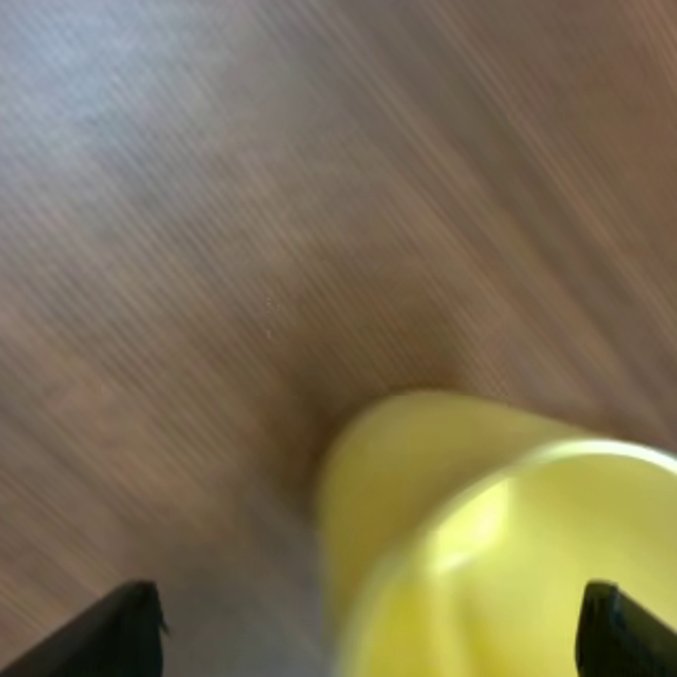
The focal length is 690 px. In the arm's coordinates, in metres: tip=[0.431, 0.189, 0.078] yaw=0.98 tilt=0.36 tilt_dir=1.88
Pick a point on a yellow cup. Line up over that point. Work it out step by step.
Yellow cup: pixel (506, 519)
Where the gripper would land: (292, 439)
Error right in the image ~ 0.054 m
Error up in the image ~ -0.020 m
Image right, in the arm's axes = (cos(yaw), sin(yaw)) = (cos(0.98), sin(0.98)) = (0.557, 0.830)
Image up, in the arm's axes = (-sin(yaw), cos(yaw)) = (-0.830, 0.557)
Move = error right * image right + error up * image up = 0.054 * (0.557, 0.830) + (-0.020) * (-0.830, 0.557) = (0.047, 0.034) m
Target = tip + move = (0.431, 0.189) + (0.047, 0.034) = (0.478, 0.223) m
Length of the move = sqrt(0.047**2 + 0.034**2) = 0.058 m
Lined up to begin with (within 0.02 m)? 0.058 >= 0.02, so no
